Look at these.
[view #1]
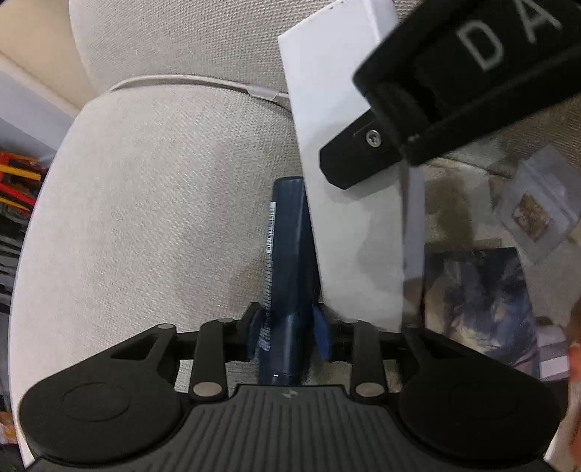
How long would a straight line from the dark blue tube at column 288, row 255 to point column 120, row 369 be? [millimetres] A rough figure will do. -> around 93 mm
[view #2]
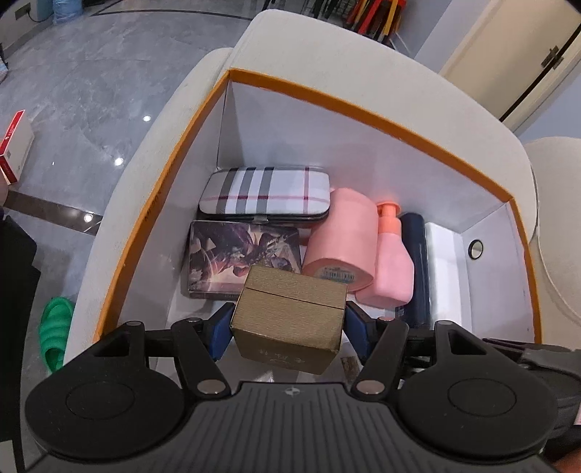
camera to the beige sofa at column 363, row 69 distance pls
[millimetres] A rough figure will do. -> around 289 mm
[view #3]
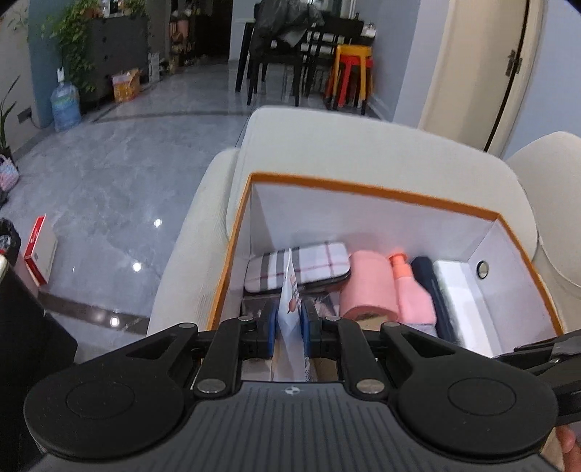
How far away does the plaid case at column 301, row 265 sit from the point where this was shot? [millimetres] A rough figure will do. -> around 216 mm
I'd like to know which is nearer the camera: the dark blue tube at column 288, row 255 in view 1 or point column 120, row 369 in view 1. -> point column 120, row 369 in view 1
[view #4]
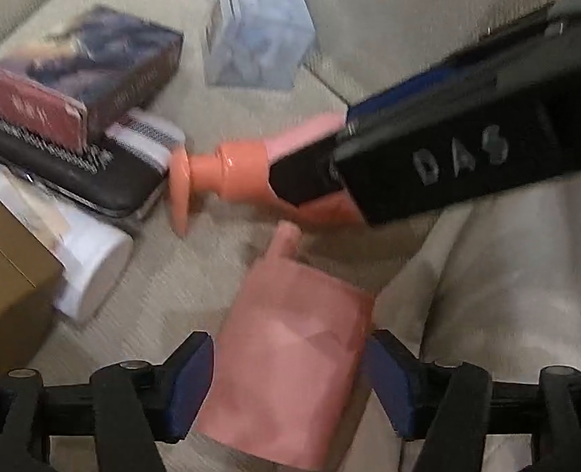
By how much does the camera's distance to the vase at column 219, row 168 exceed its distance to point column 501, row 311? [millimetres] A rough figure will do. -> around 70 mm
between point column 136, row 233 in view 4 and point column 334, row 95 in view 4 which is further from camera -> point column 334, row 95 in view 4
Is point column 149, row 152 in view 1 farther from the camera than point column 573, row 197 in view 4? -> yep
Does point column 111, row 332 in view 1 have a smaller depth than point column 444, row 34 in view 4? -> yep
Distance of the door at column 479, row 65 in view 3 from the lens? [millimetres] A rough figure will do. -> around 1112 mm
